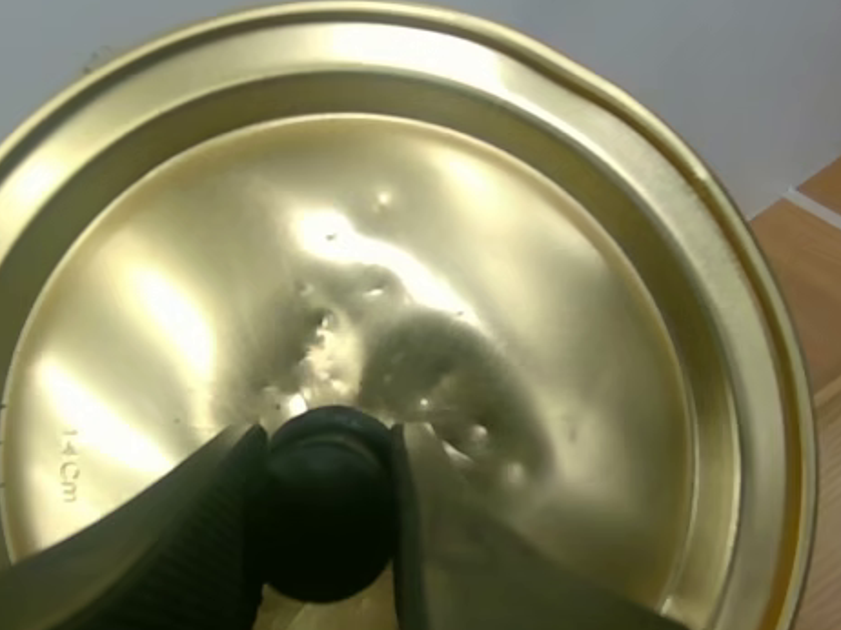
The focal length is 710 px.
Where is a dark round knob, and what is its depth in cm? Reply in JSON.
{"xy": [328, 497], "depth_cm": 11.0}
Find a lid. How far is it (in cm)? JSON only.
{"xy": [385, 210], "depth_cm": 14.0}
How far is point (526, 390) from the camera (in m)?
0.139
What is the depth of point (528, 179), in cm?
14.0
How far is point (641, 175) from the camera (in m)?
0.130
